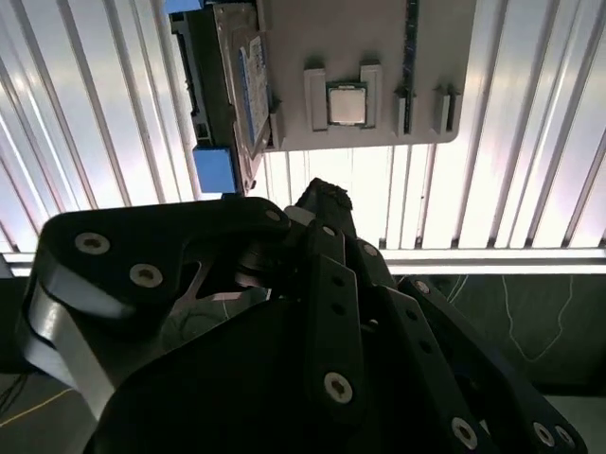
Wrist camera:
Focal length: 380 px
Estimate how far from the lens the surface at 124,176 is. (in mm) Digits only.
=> 395
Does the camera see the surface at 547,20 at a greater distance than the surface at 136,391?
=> yes
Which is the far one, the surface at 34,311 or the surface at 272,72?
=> surface at 272,72
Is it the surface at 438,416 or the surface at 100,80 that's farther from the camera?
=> surface at 100,80
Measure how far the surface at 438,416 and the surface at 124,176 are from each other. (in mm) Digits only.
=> 399
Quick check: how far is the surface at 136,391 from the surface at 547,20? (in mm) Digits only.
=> 380
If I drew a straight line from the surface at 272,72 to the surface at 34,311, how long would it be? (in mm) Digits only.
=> 289
